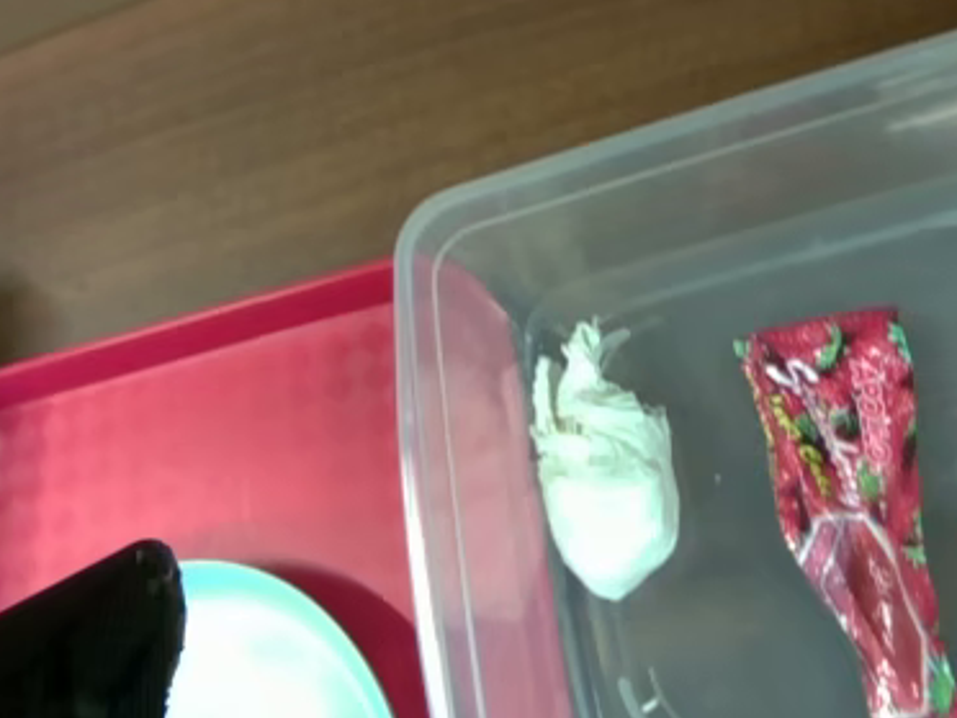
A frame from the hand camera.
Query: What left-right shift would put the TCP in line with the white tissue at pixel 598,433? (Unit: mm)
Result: Right by 4 mm
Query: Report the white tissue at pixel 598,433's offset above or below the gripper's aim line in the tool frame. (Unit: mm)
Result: Down by 89 mm
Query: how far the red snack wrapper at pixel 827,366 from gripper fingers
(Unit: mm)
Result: Roughly 205 mm
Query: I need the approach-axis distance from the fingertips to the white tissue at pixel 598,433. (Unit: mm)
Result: Roughly 157 mm
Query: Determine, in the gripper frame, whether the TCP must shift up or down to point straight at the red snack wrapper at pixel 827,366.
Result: Down
